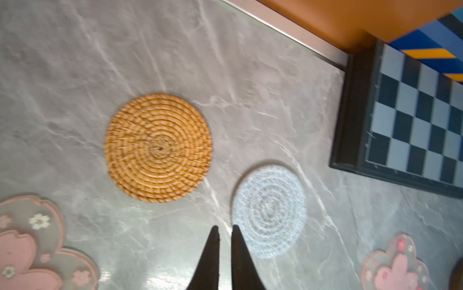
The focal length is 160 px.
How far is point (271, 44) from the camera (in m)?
0.208
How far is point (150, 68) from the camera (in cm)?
17.4
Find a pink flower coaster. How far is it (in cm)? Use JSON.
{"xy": [393, 270], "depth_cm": 26.1}
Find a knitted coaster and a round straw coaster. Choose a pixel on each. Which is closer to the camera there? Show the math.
Knitted coaster: at (269, 209), depth ≈ 20.8 cm
Round straw coaster: at (158, 142), depth ≈ 17.4 cm
Compare the depths: 17.4 < 20.8
Closer to the camera: round straw coaster
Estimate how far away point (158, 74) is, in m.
0.176
